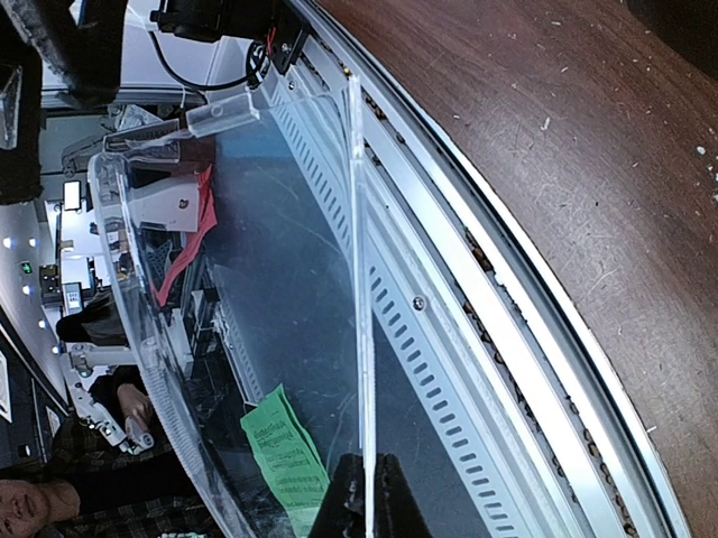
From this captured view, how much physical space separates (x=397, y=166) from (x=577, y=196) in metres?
0.14

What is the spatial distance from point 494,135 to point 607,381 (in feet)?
0.51

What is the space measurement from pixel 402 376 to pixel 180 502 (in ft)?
2.52

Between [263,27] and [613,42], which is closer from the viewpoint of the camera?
[613,42]

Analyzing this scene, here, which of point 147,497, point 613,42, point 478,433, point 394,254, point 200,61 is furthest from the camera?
point 147,497

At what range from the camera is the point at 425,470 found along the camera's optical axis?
285mm

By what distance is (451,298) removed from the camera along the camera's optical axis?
251 millimetres

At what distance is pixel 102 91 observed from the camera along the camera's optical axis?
0.07 meters

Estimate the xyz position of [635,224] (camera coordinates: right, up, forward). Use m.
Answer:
(0.133, 0.020, 0.154)

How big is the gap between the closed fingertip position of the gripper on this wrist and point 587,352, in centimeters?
14.9

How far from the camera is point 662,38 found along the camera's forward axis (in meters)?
0.12

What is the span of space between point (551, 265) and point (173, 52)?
66.5cm

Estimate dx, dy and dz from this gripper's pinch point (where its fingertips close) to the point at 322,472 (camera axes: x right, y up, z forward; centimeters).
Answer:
(-5.1, -19.2, 31.6)

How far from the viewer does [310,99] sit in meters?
0.34

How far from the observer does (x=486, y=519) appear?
237 mm

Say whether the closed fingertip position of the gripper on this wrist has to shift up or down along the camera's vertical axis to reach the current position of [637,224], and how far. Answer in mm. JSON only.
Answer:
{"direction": "up", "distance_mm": 75}

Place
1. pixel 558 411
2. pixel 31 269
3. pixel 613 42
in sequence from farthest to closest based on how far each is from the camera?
pixel 31 269 > pixel 558 411 > pixel 613 42

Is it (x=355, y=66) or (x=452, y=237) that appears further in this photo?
(x=355, y=66)

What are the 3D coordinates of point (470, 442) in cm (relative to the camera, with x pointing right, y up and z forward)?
(7.7, -12.7, 24.7)

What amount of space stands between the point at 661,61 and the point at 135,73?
2.458 ft

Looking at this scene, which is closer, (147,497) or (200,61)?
(200,61)

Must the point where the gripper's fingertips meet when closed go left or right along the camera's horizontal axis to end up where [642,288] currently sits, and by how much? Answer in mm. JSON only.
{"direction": "right", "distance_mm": 136}

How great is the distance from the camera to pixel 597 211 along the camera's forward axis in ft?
0.55

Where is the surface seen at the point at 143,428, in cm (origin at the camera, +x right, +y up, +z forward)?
(-48.8, -36.0, 69.3)

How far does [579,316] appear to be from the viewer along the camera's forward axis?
0.600 feet

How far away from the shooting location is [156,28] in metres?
0.32

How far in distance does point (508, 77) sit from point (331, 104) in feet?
0.56
